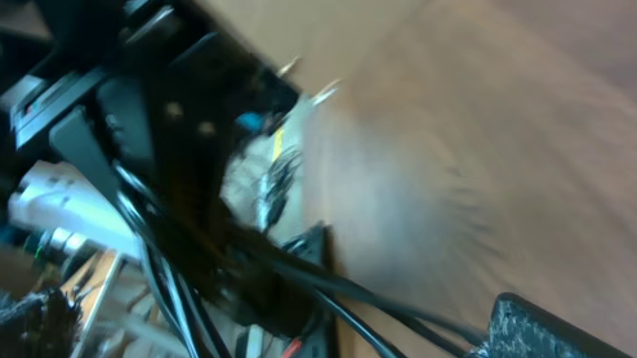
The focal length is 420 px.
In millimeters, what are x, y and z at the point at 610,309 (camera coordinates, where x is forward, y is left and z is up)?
(310, -203, -91)

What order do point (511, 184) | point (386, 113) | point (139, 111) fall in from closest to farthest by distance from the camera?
point (139, 111) < point (511, 184) < point (386, 113)

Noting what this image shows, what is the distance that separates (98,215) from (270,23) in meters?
0.609

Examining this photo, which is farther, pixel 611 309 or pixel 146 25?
pixel 611 309

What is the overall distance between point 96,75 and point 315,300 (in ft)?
1.298

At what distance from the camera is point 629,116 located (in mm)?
383

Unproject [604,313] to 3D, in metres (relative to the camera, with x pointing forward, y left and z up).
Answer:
(0.311, -0.199, -0.094)

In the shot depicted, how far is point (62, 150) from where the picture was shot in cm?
15.5

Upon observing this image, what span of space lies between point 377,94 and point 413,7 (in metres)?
0.239

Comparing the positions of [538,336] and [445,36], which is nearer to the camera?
[538,336]

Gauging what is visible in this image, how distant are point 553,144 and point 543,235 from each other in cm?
10.0

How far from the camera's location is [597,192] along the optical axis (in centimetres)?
36.5

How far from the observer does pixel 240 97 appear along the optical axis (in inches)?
7.58

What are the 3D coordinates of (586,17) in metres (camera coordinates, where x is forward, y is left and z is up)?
(0.493, -0.306, 0.186)

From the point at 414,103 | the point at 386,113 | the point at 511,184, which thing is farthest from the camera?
the point at 386,113

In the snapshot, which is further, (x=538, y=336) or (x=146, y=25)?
(x=146, y=25)

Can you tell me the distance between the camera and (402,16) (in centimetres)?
86.9

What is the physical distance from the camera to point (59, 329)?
87 mm

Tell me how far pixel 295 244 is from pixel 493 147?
0.305 metres

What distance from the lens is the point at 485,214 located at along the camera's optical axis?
43.5cm

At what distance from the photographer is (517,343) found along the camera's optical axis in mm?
88

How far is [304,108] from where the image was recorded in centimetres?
100.3

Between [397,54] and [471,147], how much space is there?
35.5cm
